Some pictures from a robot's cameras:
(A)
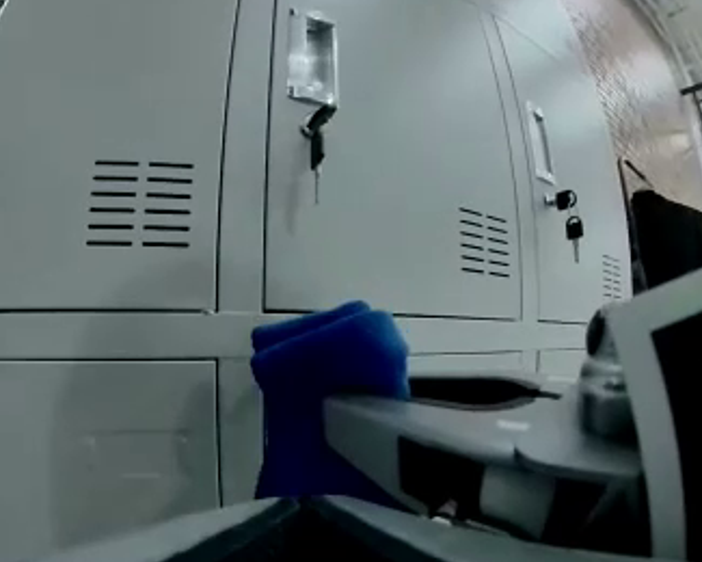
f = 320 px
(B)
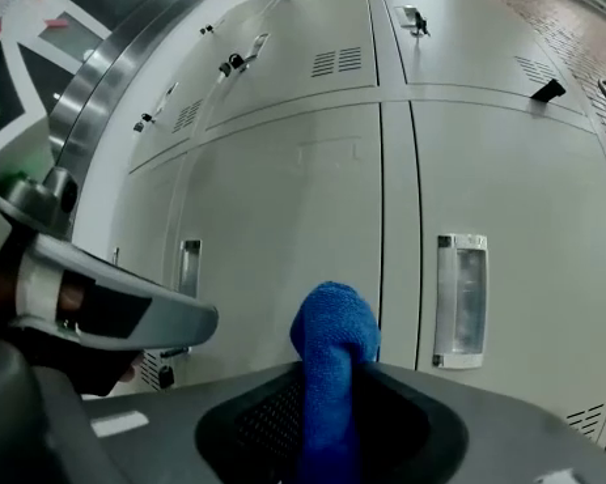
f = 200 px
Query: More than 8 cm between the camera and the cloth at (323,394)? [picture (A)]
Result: Yes
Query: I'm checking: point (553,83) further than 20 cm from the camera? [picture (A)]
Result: Yes
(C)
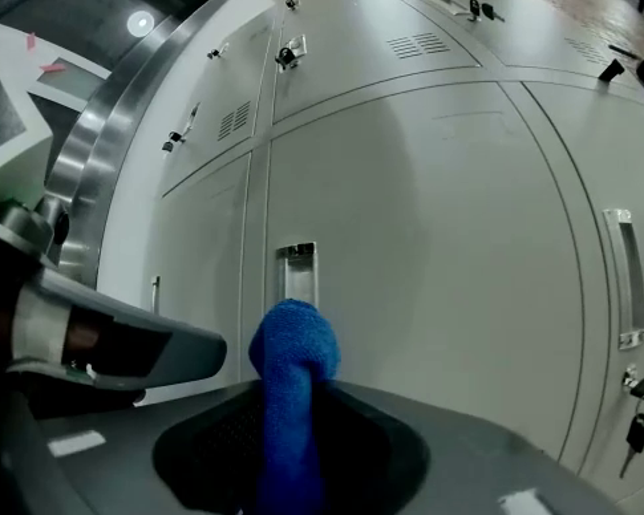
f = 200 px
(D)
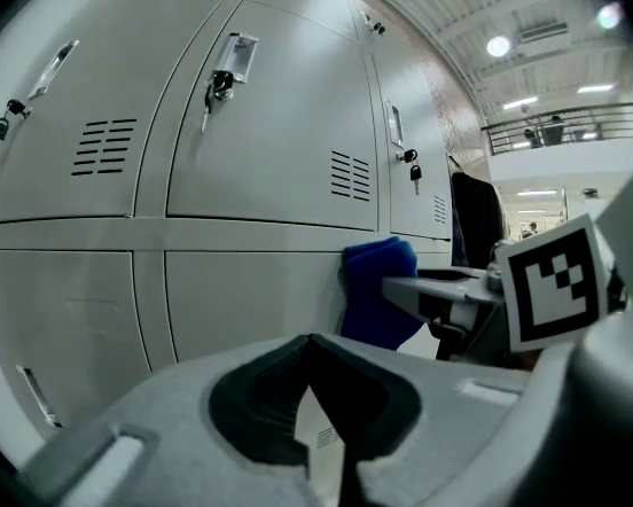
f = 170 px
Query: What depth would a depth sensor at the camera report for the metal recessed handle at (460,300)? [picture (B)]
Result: 11.5 cm
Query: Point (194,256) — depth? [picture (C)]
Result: 24.6 cm
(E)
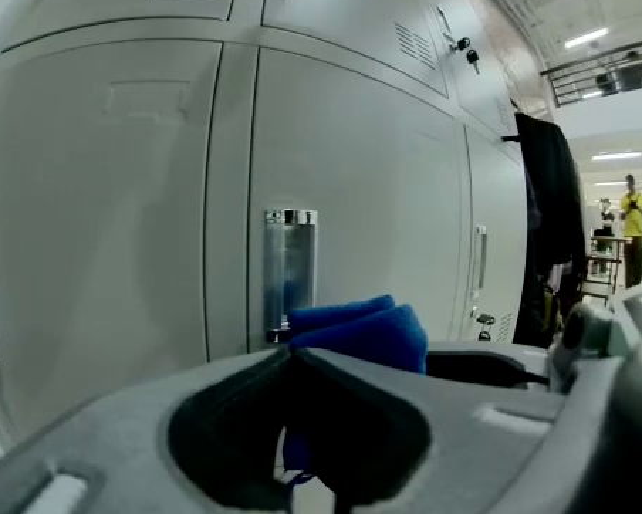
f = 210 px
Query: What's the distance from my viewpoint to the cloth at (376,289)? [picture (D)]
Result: 19.0 cm
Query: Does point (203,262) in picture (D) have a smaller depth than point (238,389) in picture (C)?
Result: No
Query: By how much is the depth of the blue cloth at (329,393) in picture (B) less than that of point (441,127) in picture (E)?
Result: 16.6 cm
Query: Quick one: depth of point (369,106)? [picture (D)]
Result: 24.1 cm
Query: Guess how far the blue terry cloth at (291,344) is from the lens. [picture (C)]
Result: 8.2 cm
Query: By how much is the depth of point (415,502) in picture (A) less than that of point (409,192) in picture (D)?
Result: 19.9 cm
